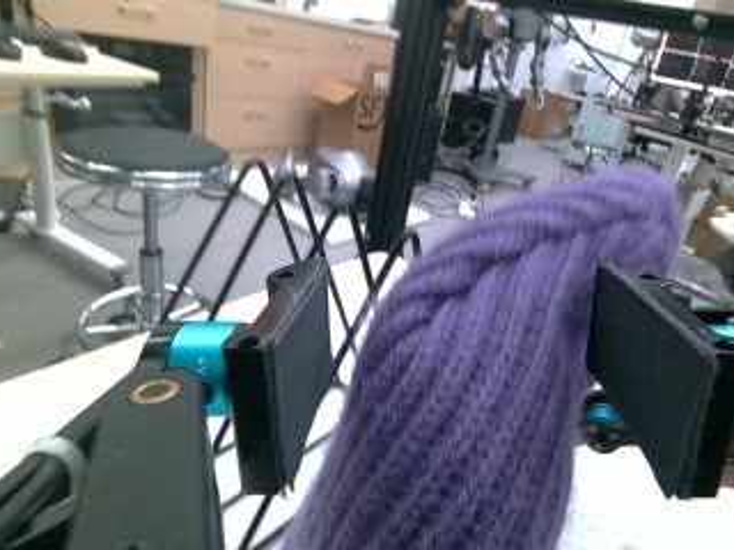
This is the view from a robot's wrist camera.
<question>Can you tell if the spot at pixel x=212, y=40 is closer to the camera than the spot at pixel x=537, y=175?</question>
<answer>Yes.</answer>
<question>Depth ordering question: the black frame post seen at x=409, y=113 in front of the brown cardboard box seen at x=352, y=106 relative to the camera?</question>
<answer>Yes.</answer>
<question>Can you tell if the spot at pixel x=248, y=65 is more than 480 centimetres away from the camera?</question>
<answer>No.</answer>
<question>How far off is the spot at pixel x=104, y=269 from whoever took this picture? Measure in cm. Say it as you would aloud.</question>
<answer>One hundred sixty-one centimetres.</answer>
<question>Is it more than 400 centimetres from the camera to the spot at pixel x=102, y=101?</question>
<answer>No.</answer>
